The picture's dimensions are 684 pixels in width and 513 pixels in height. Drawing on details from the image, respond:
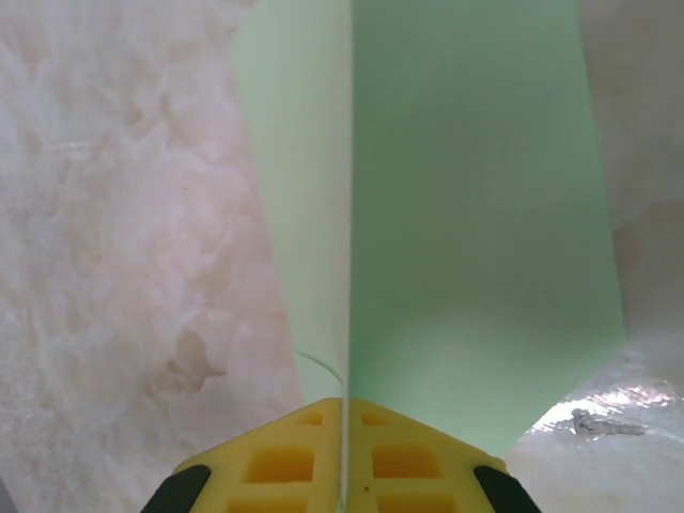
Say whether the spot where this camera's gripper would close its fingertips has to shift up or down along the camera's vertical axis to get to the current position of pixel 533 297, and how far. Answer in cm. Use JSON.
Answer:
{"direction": "up", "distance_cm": 2.7}

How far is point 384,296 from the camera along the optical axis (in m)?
0.12

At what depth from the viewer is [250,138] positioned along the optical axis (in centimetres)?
13.5

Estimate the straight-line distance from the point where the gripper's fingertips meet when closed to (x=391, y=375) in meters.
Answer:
0.04

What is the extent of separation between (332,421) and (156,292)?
0.460 feet

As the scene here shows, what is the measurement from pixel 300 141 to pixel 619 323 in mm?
94

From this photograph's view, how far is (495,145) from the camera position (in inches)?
3.74

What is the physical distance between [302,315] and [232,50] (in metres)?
0.09

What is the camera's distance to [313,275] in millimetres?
135

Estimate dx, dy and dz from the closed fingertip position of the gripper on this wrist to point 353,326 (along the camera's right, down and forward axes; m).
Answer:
(0.003, -0.015, 0.037)

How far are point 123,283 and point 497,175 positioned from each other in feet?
0.60

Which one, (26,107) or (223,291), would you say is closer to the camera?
(223,291)

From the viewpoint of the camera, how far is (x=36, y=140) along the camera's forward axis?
21.3cm

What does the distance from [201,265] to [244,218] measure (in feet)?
0.11

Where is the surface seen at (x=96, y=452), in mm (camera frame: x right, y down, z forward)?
(-170, 133, 288)

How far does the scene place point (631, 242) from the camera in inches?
3.40

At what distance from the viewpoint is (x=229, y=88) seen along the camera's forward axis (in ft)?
0.44

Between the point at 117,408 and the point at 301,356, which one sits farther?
the point at 117,408

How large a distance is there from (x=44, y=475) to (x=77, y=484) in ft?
0.24

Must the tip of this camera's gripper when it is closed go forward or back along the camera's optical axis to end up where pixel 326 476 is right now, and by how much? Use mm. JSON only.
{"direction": "back", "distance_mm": 32}

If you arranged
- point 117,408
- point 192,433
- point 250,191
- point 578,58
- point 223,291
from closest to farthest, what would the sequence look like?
1. point 578,58
2. point 250,191
3. point 223,291
4. point 192,433
5. point 117,408

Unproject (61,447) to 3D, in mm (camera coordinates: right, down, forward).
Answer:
(-221, 146, 327)

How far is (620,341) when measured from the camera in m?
0.09

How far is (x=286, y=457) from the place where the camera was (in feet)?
0.23

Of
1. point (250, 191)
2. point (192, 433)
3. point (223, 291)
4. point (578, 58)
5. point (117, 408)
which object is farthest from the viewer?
point (117, 408)

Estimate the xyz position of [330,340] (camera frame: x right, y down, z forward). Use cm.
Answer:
(-0.4, 2.6, 13.9)

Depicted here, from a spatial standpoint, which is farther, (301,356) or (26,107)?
(26,107)
